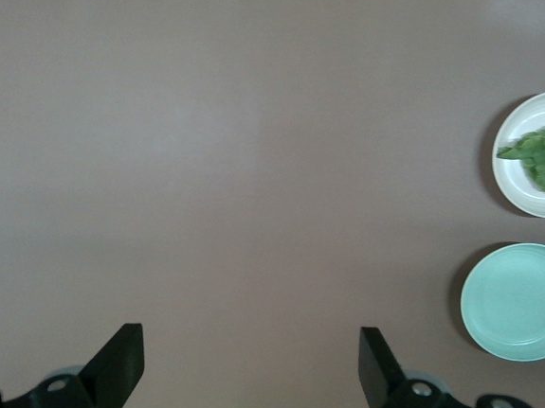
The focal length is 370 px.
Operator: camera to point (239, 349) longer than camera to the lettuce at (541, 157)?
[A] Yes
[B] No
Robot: A
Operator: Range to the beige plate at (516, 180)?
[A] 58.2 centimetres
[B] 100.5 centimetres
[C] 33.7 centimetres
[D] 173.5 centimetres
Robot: A
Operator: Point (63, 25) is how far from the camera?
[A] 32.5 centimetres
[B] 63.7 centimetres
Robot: B
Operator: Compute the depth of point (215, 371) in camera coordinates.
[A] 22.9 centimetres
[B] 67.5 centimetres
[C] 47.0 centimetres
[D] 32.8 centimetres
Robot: B
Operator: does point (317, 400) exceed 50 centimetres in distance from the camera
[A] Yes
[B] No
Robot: A
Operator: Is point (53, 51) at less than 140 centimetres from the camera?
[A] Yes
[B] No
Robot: A
